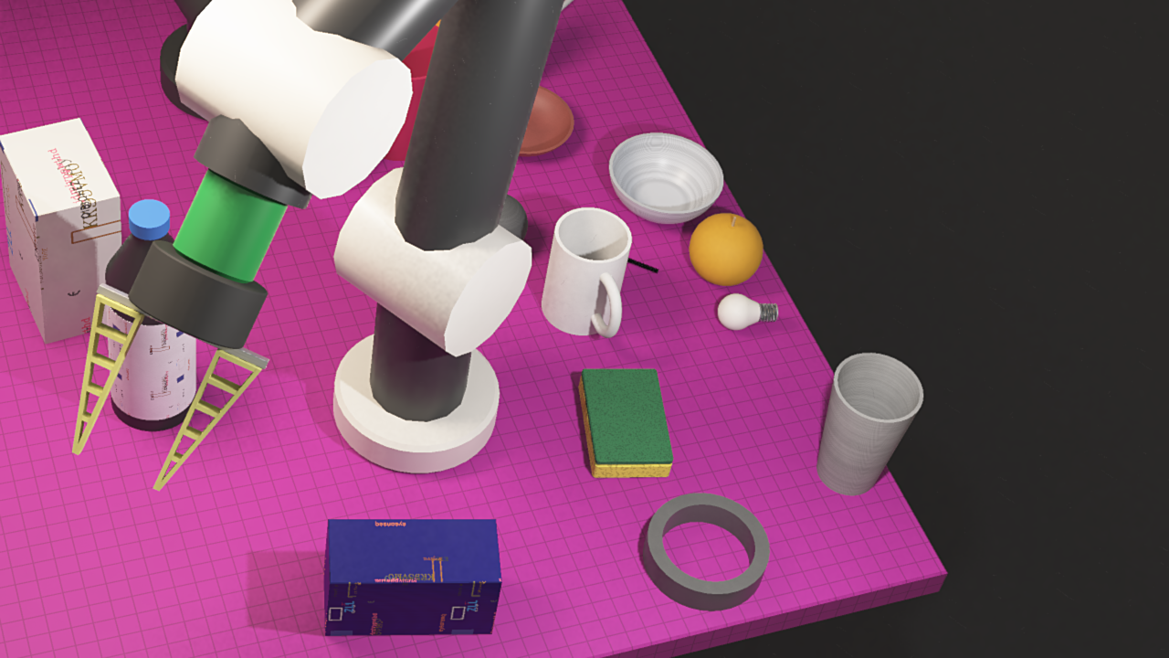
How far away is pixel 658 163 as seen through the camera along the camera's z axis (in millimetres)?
1928

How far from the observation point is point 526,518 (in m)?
1.641

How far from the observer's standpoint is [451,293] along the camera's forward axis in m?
1.502

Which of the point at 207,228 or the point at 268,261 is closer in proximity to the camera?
the point at 207,228

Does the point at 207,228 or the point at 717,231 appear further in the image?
the point at 717,231

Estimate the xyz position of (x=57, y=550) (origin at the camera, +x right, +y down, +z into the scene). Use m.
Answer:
(-0.407, 0.171, 1.557)

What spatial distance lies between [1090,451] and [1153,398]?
0.166 metres

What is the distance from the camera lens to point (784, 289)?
6.099ft

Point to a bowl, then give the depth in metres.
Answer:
(665, 177), 1.929 metres

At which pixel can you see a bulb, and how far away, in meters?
(744,312), 1.793 meters

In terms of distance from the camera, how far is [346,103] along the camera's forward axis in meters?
1.272

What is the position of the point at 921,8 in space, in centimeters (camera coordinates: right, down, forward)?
(60.4, -57.3, 361.6)

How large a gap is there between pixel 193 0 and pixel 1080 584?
5.138ft

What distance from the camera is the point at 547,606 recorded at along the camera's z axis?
1.587 m

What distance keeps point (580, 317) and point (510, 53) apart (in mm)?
408

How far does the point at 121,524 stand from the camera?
5.189 ft

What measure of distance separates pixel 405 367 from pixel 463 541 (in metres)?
0.157

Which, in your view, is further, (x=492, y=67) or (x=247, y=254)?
(x=492, y=67)

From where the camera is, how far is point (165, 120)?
1892 mm
